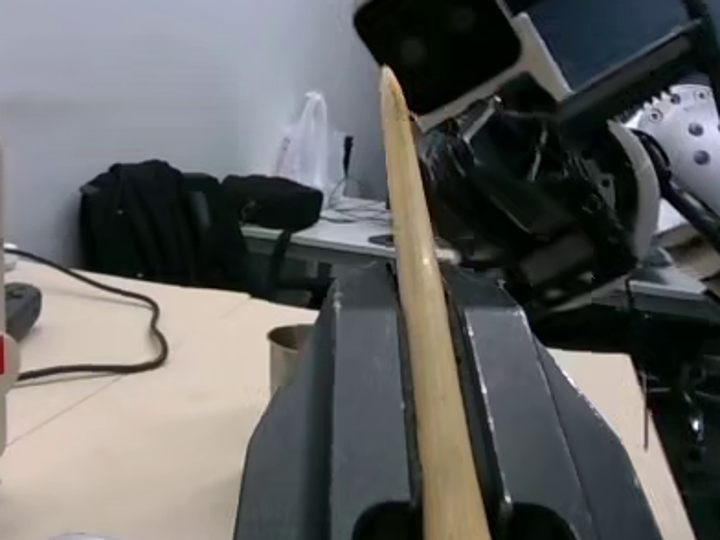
Can you see whether pixel (575, 410) or pixel (114, 160) is farther from the camera?
pixel (114, 160)

From where the camera sits, does pixel (583, 493) lie nearer than pixel (120, 373)?
yes

Depth estimate for pixel (698, 26), please. [mm] Roughly is fine.
192 mm

Could you estimate how far pixel (439, 298) is from the camera, in mm? Roughly is fine.
81 mm

